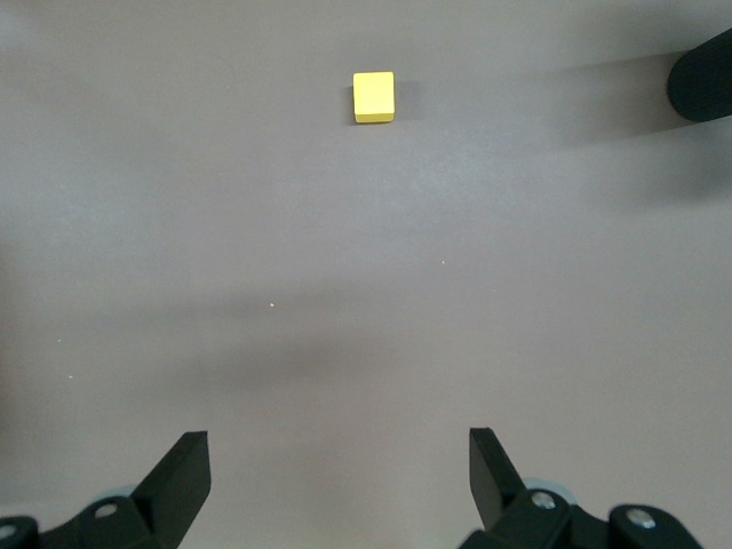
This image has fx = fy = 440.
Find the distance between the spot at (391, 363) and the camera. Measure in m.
Depth: 0.631 metres.
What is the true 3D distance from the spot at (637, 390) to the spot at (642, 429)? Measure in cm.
Roughly 6.0 centimetres in a straight line.
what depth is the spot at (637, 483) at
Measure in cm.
About 65.0 centimetres.
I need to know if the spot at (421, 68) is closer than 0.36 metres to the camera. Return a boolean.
false
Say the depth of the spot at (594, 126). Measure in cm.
I'd estimate 58.7 centimetres.
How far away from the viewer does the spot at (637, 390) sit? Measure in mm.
About 632 millimetres from the camera.
